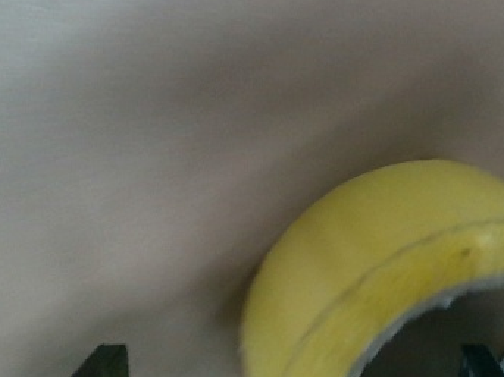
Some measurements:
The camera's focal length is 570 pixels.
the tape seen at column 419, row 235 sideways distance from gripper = 30 mm right
